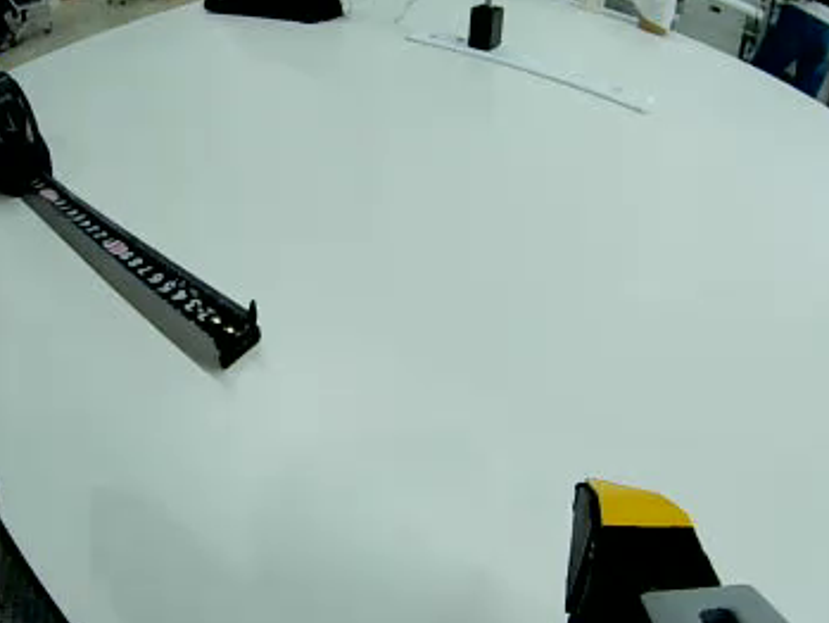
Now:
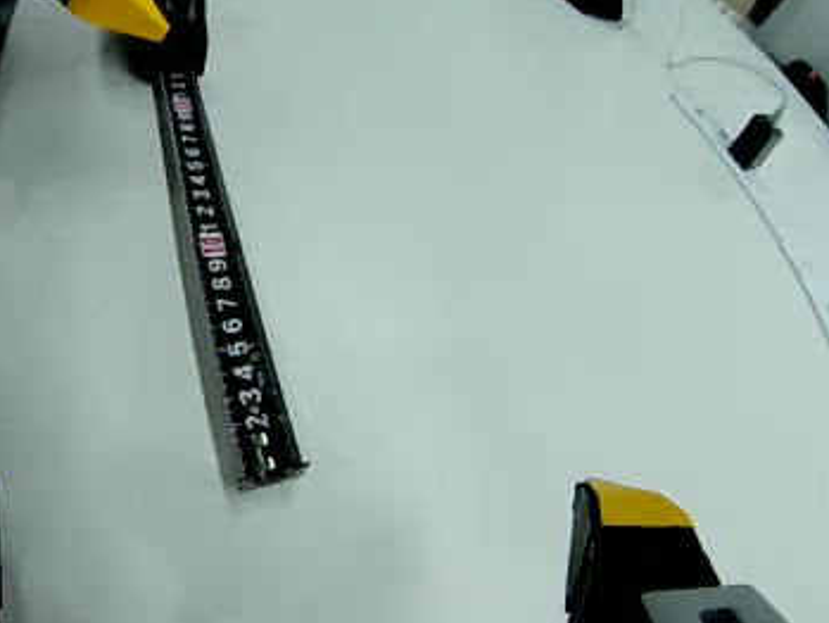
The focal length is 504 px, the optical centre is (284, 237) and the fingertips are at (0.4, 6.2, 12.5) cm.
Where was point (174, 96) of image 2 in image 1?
[41, 192]
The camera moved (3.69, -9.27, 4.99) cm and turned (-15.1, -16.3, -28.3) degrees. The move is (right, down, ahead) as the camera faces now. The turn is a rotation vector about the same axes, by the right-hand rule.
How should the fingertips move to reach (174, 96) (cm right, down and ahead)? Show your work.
Same point in image 1: (41, 192)
Lens distortion: too large to triangulate
Depth by eye ≈ 27.1 cm
Right of the camera ≈ -6.2 cm
Down from the camera ≈ -8.0 cm
From the fingertips = (right, down, depth) − fingertips = (-6.2, -8.0, 27.1) − (0.4, 6.2, 12.5) = (-6.6, -14.2, 14.6) cm
Between the fingers? no
